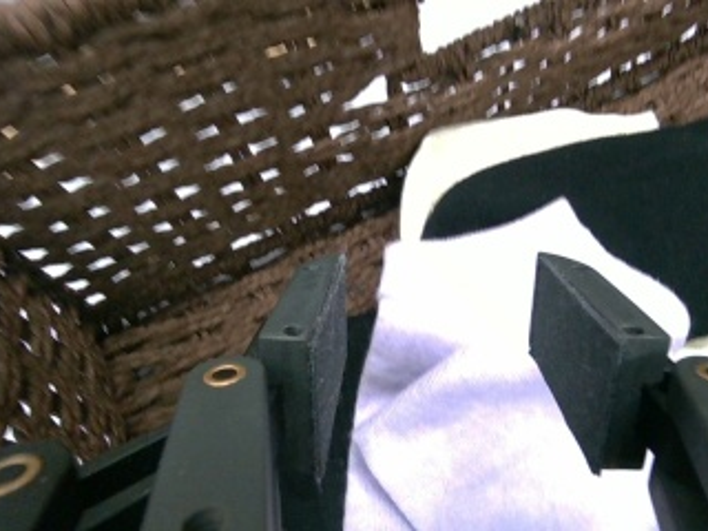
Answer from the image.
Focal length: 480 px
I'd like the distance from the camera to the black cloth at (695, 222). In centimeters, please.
I'd say 15.5 centimeters.
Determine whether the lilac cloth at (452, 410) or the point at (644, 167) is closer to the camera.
The closer one is the lilac cloth at (452, 410).
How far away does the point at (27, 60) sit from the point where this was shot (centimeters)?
It's roughly 11.4 centimeters from the lens.
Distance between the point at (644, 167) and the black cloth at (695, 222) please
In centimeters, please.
Estimated: 2.6 centimeters.
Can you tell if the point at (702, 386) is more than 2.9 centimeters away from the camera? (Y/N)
Y.
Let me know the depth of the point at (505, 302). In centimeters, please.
15.0 centimeters.
